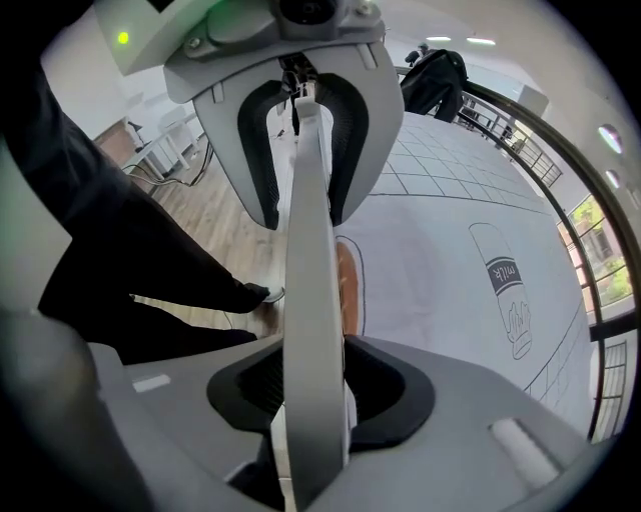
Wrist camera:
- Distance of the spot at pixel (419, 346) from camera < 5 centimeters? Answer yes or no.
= No
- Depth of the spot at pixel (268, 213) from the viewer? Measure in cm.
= 9.9
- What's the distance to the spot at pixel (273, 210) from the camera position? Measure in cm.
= 10.2
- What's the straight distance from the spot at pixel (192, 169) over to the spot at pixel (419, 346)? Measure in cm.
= 300.1
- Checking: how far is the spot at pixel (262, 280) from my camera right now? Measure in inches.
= 36.8
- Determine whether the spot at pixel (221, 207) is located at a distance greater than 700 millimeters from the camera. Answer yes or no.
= Yes
